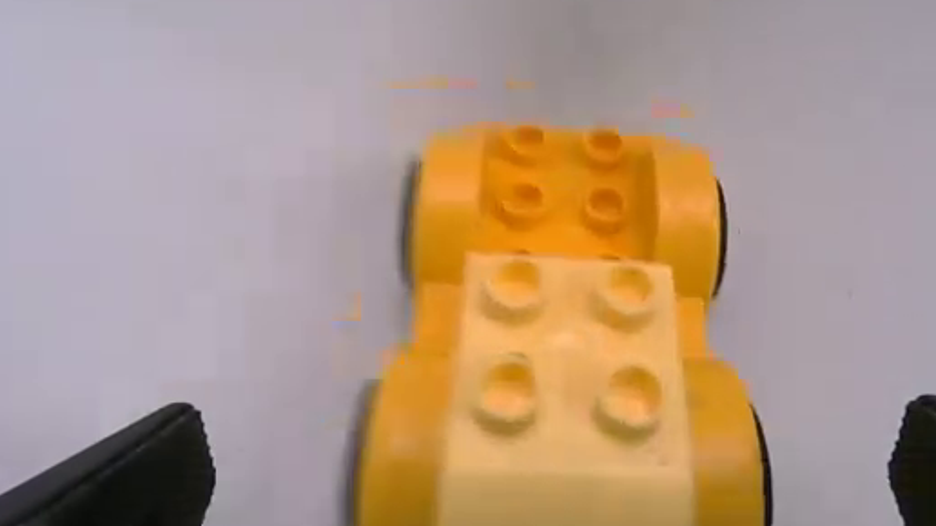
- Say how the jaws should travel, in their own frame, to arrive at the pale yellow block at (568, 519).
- Right by 0.2 centimetres, down by 0.6 centimetres, back by 0.8 centimetres.
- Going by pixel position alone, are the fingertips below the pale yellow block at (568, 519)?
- No.
